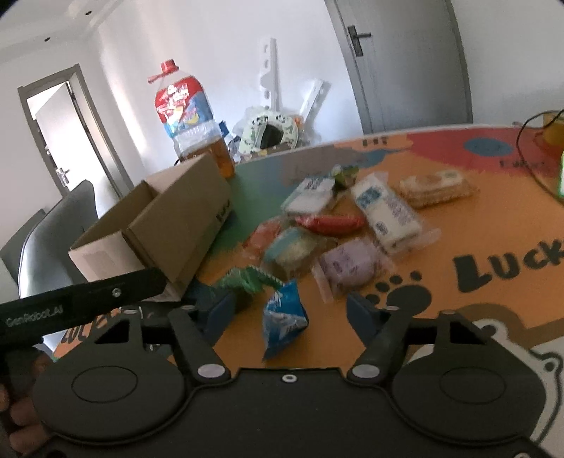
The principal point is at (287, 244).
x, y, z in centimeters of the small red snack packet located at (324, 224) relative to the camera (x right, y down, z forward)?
[3.4, -0.7, 25.8]
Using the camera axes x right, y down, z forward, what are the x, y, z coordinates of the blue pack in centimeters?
[-0.3, 4.5, 13.4]
